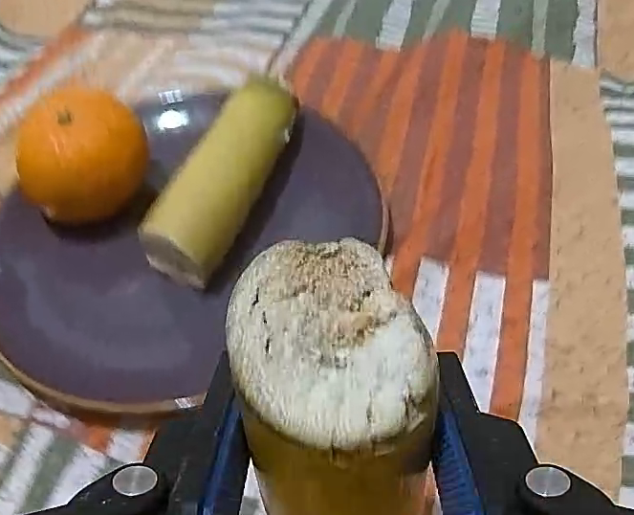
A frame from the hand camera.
Question: the point at (332,52) or the point at (6,407) nearer to camera
a: the point at (6,407)
b: the point at (332,52)
Answer: a: the point at (6,407)

Question: Distance from the point at (332,52) to the point at (608,366)?
a: 25.9 centimeters
b: 12.9 centimeters
Answer: a: 25.9 centimeters

Question: Which sits closer to the camera, the point at (205,148) or the point at (358,373), in this frame?
a: the point at (205,148)
b: the point at (358,373)
Answer: b: the point at (358,373)

Question: what is distance between the point at (6,407) and the point at (395,410)
a: 20.2 centimeters
b: 14.0 centimeters
c: 29.1 centimeters
d: 9.7 centimeters
Answer: a: 20.2 centimeters

Question: If I drew a straight line from the point at (205,148) to the point at (220,339), how long would it be?
a: 8.9 centimeters
b: 17.5 centimeters
Answer: a: 8.9 centimeters

Question: At what distance from the camera does the point at (220,339) appear?
a: 23.1 centimeters
b: 11.5 centimeters
c: 5.7 centimeters
d: 2.9 centimeters
Answer: a: 23.1 centimeters

